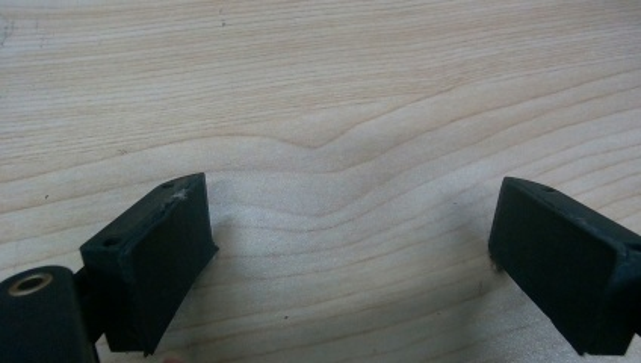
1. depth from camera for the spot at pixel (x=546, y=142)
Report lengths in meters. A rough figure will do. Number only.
0.12
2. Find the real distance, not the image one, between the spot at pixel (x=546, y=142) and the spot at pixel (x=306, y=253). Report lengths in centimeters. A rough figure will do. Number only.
9
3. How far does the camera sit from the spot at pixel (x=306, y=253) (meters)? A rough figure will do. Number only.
0.10
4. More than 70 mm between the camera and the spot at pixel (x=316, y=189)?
Yes
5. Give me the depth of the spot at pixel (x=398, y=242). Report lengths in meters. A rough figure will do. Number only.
0.10
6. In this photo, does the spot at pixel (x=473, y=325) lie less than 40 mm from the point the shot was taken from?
No
